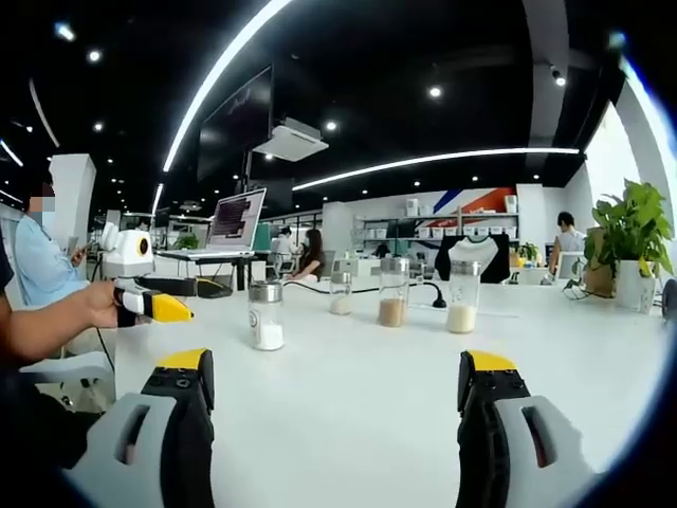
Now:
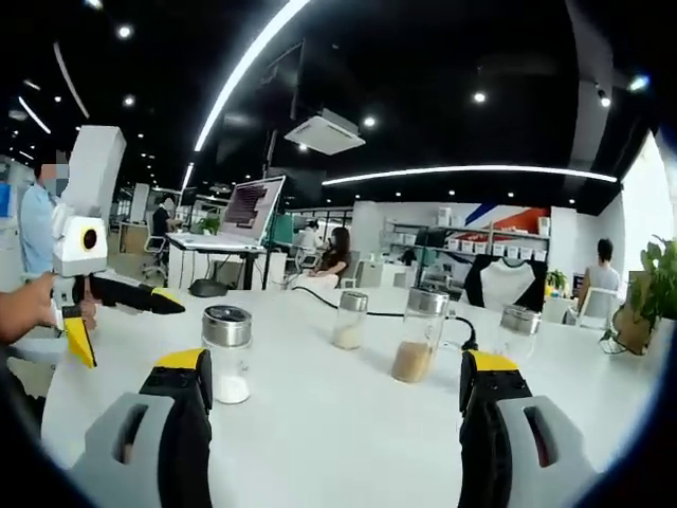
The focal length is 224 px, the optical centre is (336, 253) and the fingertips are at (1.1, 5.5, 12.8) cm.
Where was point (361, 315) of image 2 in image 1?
[348, 289]
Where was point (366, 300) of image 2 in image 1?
[350, 276]
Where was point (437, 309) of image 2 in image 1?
[402, 268]
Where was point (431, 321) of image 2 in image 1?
[399, 279]
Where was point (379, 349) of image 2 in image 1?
[365, 311]
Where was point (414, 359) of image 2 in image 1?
[393, 308]
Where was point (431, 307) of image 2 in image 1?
[397, 267]
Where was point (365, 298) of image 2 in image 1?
[350, 273]
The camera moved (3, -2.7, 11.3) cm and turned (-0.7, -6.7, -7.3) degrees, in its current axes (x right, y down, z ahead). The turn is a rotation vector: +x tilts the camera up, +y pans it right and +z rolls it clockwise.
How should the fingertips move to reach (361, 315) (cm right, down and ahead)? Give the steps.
Same point in image 1: (348, 289)
Lens distortion: too large to triangulate
Estimated depth: about 33.2 cm
Right of the camera: about 3.8 cm
Down from the camera: about 9.6 cm
Offset = (right, down, depth) - fingertips = (3.8, 9.6, 33.2) - (1.1, 5.5, 12.8) = (2.7, 4.1, 20.4) cm
Between the fingers? no
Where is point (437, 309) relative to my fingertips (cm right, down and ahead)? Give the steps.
Same point in image 1: (402, 268)
Lens distortion: too large to triangulate
Estimated depth: about 24.1 cm
Right of the camera: about 12.0 cm
Down from the camera: about 6.7 cm
Offset = (right, down, depth) - fingertips = (12.0, 6.7, 24.1) - (1.1, 5.5, 12.8) = (10.9, 1.2, 11.3) cm
Between the fingers? no
